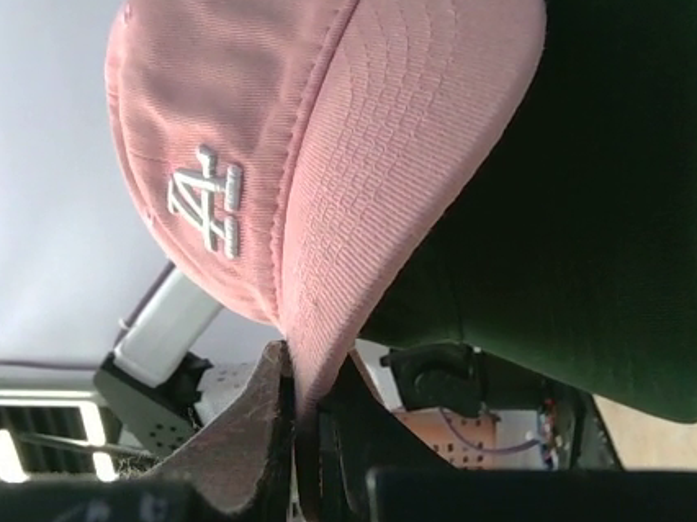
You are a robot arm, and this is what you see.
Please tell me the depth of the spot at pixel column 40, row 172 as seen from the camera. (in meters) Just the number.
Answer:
0.889
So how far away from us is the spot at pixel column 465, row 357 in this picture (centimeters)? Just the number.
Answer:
59.1
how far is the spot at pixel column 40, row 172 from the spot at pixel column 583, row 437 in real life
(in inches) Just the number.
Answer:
30.6
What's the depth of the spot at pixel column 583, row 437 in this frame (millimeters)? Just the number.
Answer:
487
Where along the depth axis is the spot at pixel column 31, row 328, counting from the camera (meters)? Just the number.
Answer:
1.011
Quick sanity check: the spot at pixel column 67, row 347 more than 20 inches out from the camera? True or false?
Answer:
True.
